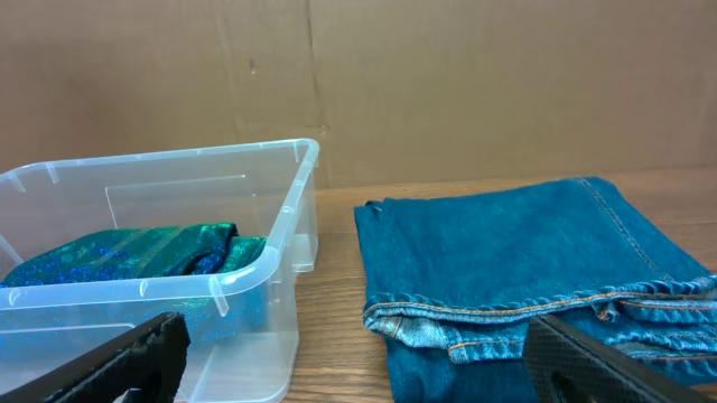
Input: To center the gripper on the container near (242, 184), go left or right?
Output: My answer: left.
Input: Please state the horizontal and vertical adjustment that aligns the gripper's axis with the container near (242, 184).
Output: You'd move 14.6 cm to the left and 10.3 cm down.
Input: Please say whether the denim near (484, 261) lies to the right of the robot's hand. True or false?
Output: true
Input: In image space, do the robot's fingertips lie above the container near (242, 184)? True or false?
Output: False.
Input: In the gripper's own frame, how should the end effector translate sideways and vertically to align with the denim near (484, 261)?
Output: To center the denim near (484, 261) on the tool axis, the gripper moves 11.8 cm to the right and 12.0 cm down.
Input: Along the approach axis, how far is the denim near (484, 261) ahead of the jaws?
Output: I'd say 21.1 cm.
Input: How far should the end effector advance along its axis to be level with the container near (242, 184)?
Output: 35.7 cm along the approach axis.
